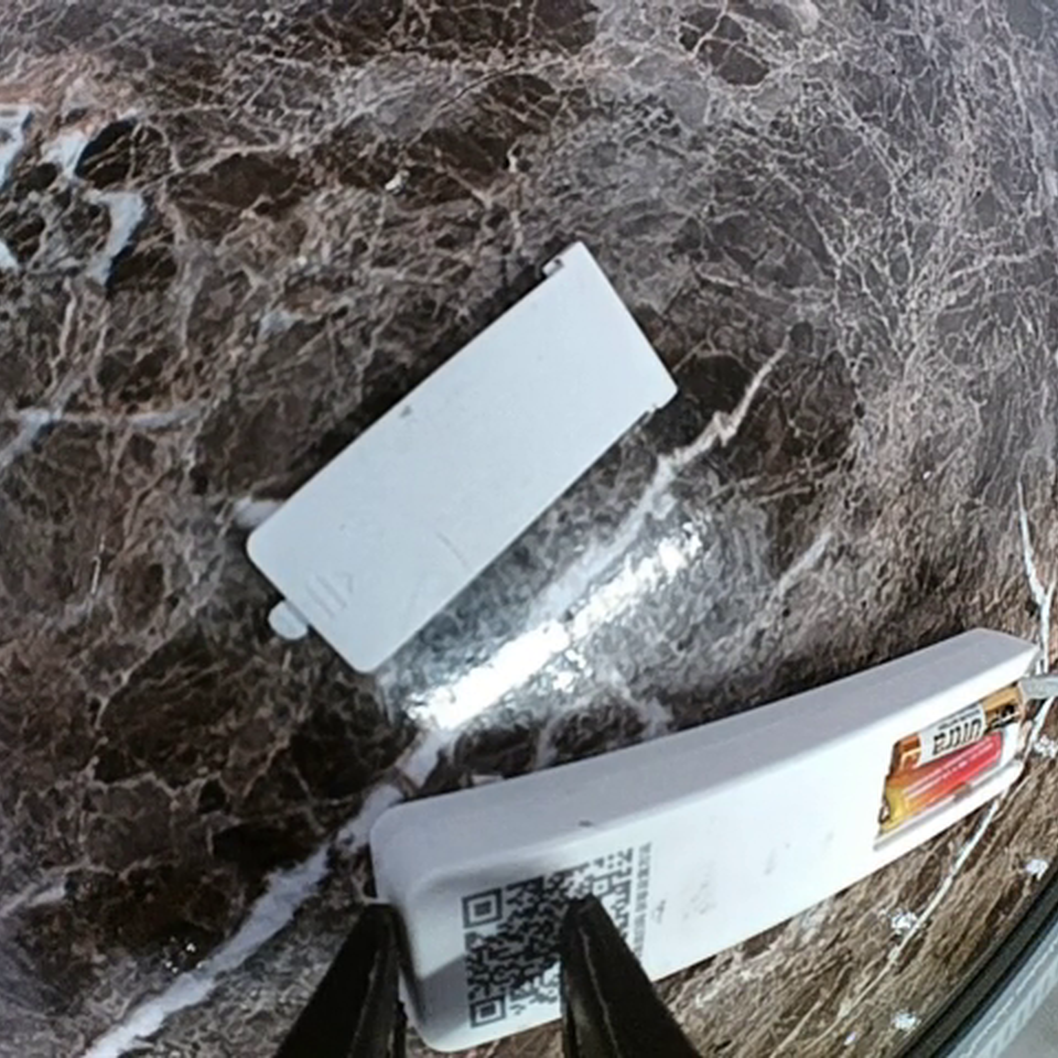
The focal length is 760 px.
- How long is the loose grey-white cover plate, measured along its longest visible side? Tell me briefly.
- 0.065 m end to end.
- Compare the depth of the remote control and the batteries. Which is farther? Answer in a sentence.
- It's the batteries.
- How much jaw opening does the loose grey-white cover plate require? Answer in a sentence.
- That'd be about 0.024 m.
